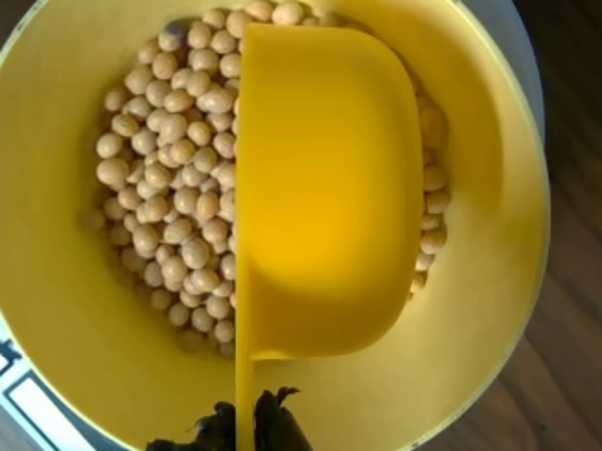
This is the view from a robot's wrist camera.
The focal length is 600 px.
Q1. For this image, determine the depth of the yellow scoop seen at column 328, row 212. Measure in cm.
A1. I'd say 10.1 cm.

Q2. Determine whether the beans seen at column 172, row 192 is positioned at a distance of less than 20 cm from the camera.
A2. yep

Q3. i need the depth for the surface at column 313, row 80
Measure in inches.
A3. I'd estimate 4.2 in.

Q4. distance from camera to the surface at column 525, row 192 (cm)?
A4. 11.7 cm, roughly.

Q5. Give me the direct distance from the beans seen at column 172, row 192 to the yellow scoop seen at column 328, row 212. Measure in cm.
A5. Around 6.7 cm, point to point.

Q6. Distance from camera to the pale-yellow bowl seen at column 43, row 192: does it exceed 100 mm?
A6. yep

